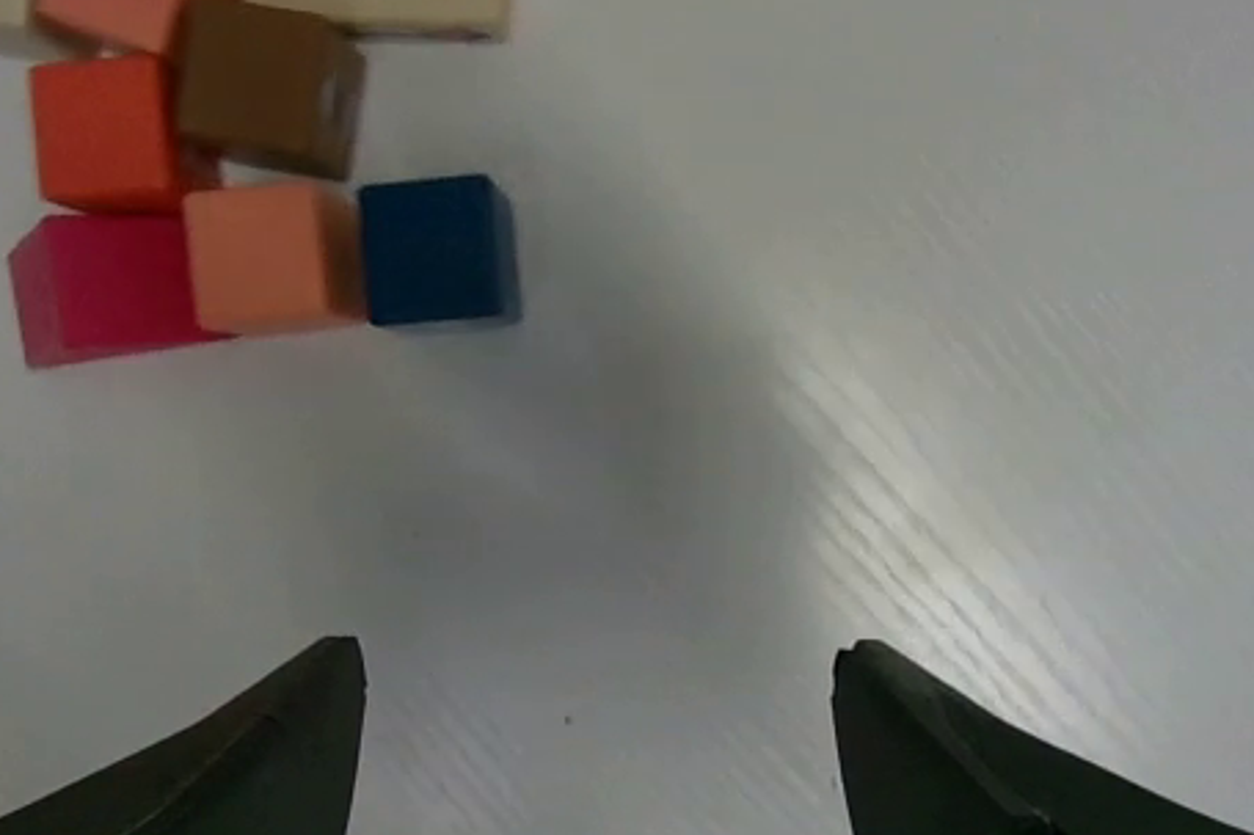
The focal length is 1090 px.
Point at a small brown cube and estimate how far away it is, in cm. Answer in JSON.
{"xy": [271, 75], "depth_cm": 22.8}
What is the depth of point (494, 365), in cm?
26.0
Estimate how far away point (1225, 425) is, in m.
0.248
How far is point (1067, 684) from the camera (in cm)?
25.6
